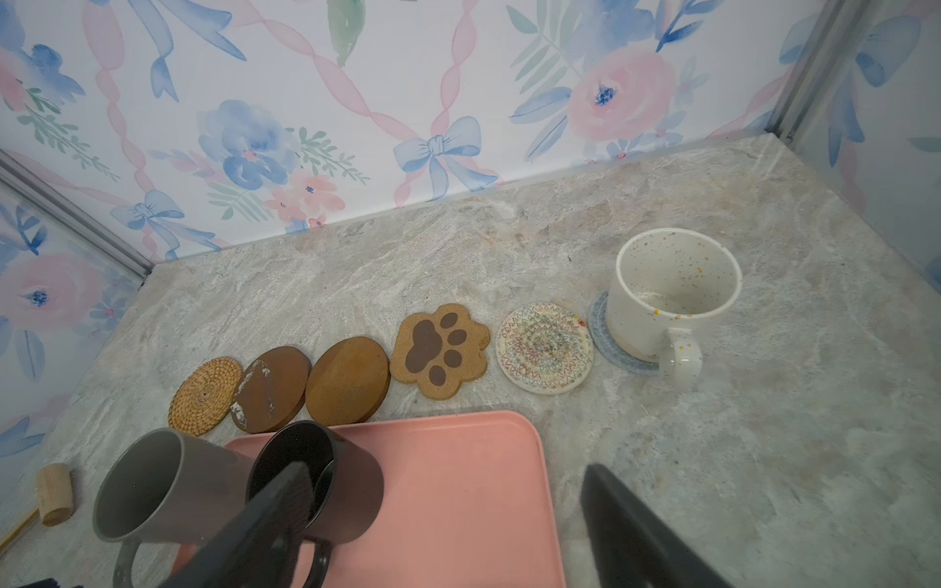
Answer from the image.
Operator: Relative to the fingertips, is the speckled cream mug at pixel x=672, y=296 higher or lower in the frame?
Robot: higher
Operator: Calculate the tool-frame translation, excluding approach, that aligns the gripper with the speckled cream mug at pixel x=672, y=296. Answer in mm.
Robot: 243 mm to the right / 70 mm down
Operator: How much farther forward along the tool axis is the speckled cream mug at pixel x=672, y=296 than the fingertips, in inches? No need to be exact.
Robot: 10 in
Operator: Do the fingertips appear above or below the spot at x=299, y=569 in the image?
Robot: above
